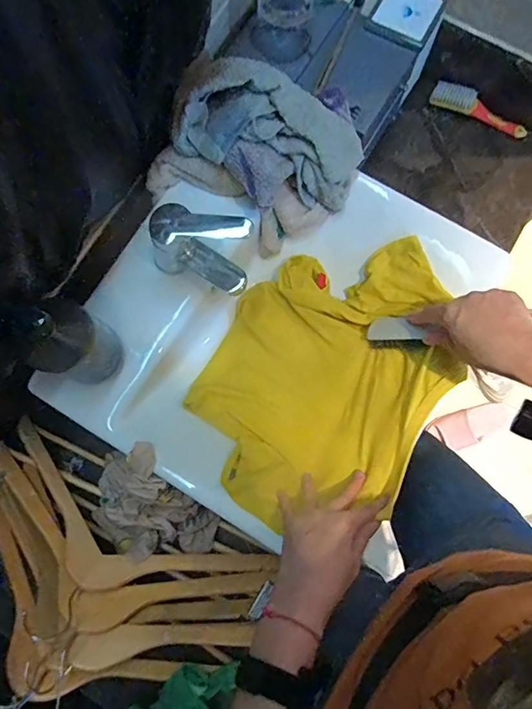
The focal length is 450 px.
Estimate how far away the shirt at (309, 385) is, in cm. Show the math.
Edges: (387, 243), (387, 519)
Real size across the line of sight ~ 34.5 cm
Size in pixels = 519 - 243 = 276 px
Depth = focal length * real size / size in pixels = 450 * 34.5 / 276 = 56.2 cm
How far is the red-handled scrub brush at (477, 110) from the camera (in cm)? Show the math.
Edges: (430, 93), (527, 133)
Real size across the line of sight ~ 17.1 cm
Size in pixels = sqrt((527 - 430)**2 + (133 - 93)**2) = 105 px
Depth = focal length * real size / size in pixels = 450 * 17.1 / 105 = 73.3 cm
